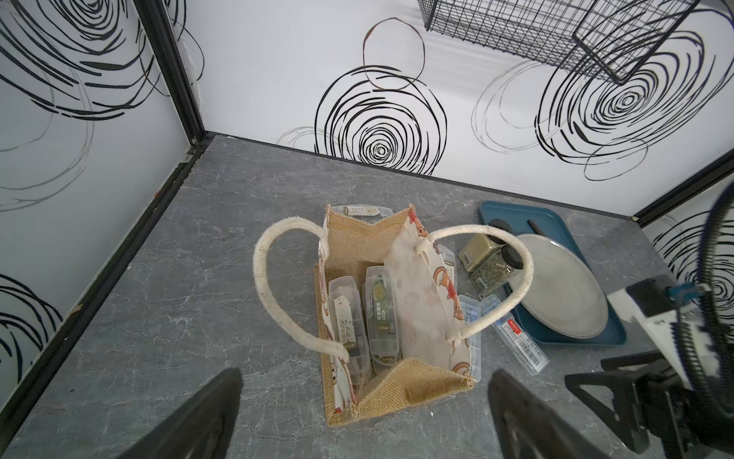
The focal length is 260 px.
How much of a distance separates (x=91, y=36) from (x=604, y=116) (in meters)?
0.911

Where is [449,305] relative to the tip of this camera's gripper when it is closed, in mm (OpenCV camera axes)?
(101, 32, 212)

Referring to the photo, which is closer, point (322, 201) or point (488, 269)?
point (488, 269)

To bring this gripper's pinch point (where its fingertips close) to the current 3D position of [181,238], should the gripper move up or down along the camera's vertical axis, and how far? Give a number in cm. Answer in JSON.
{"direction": "up", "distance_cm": 4.0}

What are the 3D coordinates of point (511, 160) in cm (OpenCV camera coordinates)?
(36.4, -16.5, 63.5)

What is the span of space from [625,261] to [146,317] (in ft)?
3.103

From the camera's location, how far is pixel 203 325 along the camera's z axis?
361 mm

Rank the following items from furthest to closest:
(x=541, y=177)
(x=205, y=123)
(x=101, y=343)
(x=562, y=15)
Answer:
(x=541, y=177) → (x=205, y=123) → (x=562, y=15) → (x=101, y=343)

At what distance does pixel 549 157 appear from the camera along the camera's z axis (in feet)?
2.034

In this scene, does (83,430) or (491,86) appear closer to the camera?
(83,430)

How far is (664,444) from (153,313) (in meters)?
0.584

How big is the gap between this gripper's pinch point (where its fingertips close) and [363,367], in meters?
0.271

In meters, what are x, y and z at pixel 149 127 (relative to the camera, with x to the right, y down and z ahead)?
(-0.403, -0.183, 0.479)

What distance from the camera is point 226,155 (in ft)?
1.807

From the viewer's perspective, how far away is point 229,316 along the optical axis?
0.375m

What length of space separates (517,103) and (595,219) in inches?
15.08

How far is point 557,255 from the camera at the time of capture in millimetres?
542

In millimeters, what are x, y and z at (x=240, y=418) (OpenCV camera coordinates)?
(-152, 213, 312)

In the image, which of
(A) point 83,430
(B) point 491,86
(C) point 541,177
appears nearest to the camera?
(A) point 83,430

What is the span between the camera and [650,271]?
59.9 centimetres

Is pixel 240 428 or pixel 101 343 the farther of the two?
pixel 101 343

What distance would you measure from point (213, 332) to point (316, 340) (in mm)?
232

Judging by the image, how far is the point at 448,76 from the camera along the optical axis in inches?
20.23

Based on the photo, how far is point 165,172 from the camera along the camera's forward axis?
537 millimetres

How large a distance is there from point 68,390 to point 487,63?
0.776 meters

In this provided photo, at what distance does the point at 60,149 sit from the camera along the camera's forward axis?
13.35 inches

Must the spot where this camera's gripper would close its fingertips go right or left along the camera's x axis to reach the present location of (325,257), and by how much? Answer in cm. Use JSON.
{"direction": "left", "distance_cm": 4.6}
